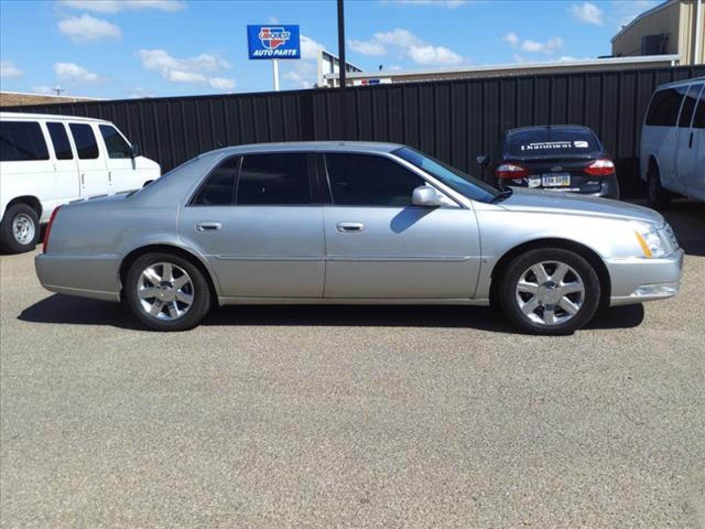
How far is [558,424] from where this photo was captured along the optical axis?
3.53 m

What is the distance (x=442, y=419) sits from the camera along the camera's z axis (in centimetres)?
366

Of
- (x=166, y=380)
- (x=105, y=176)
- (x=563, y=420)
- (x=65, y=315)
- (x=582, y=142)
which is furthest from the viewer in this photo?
(x=105, y=176)

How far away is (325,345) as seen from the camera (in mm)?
4934

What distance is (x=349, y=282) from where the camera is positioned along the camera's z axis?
5.14m

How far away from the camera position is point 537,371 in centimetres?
428

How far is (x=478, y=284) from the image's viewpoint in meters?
4.99

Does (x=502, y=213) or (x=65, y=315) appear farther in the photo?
(x=65, y=315)

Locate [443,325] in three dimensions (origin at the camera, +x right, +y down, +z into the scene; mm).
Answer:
(736, 496, 5293)

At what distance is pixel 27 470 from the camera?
3.29 metres

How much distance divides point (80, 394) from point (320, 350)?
5.40ft

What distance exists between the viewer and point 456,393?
399 centimetres

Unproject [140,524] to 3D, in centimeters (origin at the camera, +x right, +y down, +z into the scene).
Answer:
(-90, 110, 279)

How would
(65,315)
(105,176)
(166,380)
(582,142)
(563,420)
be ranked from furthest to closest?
(105,176) > (582,142) > (65,315) > (166,380) > (563,420)

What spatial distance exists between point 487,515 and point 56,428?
8.11 ft

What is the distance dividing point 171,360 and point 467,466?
8.14 feet

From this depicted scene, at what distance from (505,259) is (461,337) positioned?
68 centimetres

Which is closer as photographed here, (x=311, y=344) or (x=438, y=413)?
(x=438, y=413)

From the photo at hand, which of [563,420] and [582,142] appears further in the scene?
[582,142]

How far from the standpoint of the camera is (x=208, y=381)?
171 inches

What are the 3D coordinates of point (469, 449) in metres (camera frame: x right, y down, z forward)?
(0.59, 0.93, 3.30)

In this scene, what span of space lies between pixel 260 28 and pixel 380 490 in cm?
1638

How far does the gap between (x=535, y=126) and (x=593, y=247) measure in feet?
20.6
